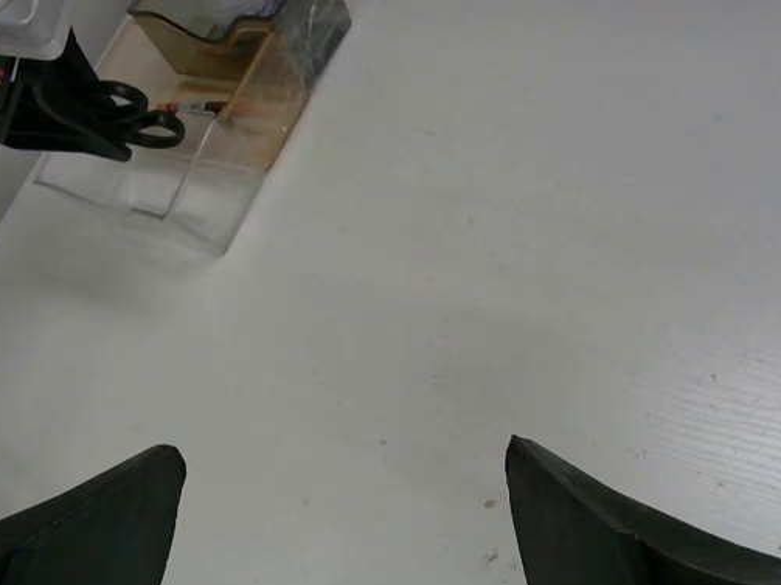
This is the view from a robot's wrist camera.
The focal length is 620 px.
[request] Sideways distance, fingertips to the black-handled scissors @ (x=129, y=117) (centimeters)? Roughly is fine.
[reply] It's 14 cm to the left.
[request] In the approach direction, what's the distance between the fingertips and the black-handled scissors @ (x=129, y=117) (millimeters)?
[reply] The black-handled scissors @ (x=129, y=117): 290 mm.
